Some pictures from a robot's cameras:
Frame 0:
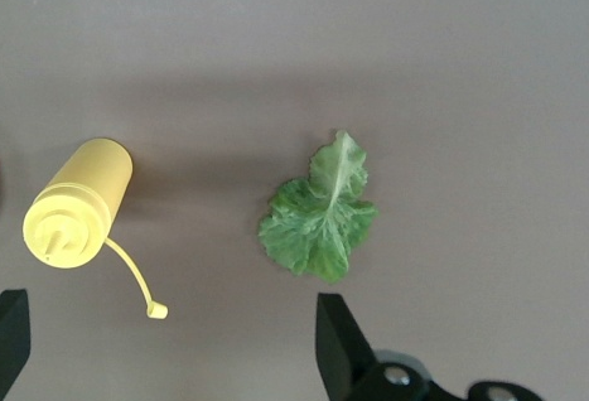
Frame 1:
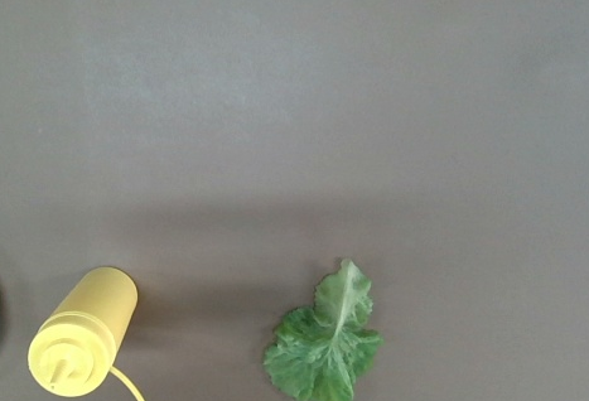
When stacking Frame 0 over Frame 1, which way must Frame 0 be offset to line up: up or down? down
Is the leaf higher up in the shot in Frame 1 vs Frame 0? no
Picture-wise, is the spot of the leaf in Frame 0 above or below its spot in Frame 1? above
